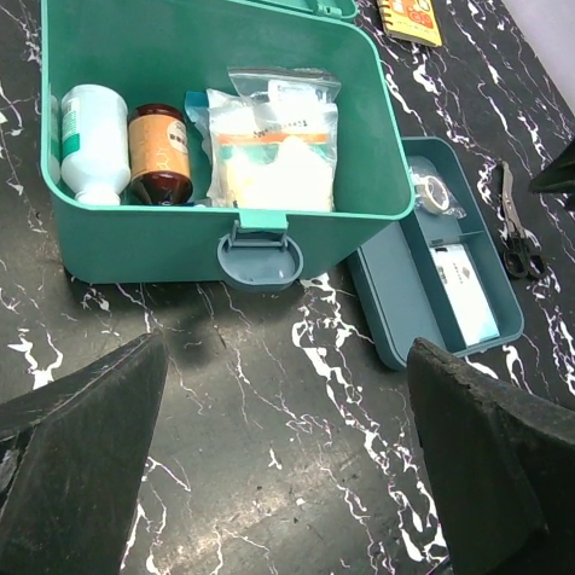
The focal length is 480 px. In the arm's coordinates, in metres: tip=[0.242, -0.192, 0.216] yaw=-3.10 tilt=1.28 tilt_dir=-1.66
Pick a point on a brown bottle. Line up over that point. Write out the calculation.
Brown bottle: at (157, 128)
Where the gripper would land: (170, 418)
Gap right in the picture ~ -0.038 m
Gap up in the picture ~ 0.196 m
Picture right, in the arm's axes = (cos(yaw), sin(yaw)) = (cos(-3.10), sin(-3.10)) = (-0.999, -0.042)
Picture up, in the arm's axes = (-sin(yaw), cos(yaw)) = (0.042, -0.999)
Move = gap right * picture right + gap up * picture up = -0.038 * (-0.999, -0.042) + 0.196 * (0.042, -0.999) = (0.046, -0.194) m
Target = tip + move = (0.242, -0.192) + (0.046, -0.194) = (0.288, -0.386) m
Distance to move = sqrt(0.046**2 + (-0.194)**2) = 0.199 m
Lined up before the move (within 0.02 m)? 0.199 >= 0.02, so no
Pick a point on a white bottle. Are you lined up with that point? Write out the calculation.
White bottle: at (96, 149)
Where the gripper would land: (170, 418)
Gap right in the picture ~ -0.075 m
Gap up in the picture ~ 0.166 m
Picture right, in the arm's axes = (cos(yaw), sin(yaw)) = (cos(-3.10), sin(-3.10)) = (-0.999, -0.042)
Picture up, in the arm's axes = (-sin(yaw), cos(yaw)) = (0.042, -0.999)
Move = gap right * picture right + gap up * picture up = -0.075 * (-0.999, -0.042) + 0.166 * (0.042, -0.999) = (0.082, -0.163) m
Target = tip + move = (0.242, -0.192) + (0.082, -0.163) = (0.324, -0.355) m
Distance to move = sqrt(0.082**2 + (-0.163)**2) = 0.182 m
Lined up (within 0.02 m)? 0.182 >= 0.02, so no
